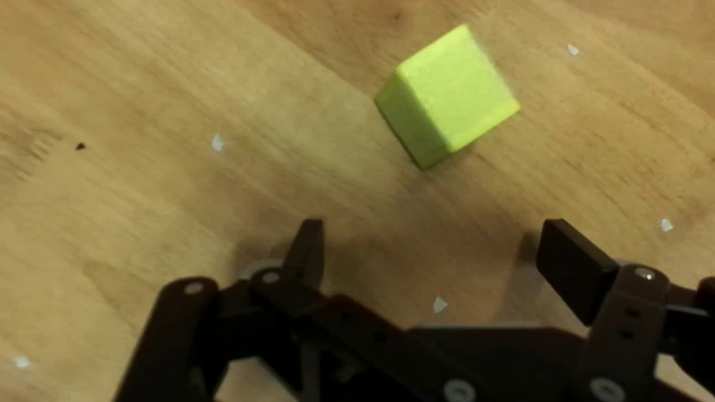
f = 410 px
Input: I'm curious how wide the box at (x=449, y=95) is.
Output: 4 cm
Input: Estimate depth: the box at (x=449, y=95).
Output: 13 cm
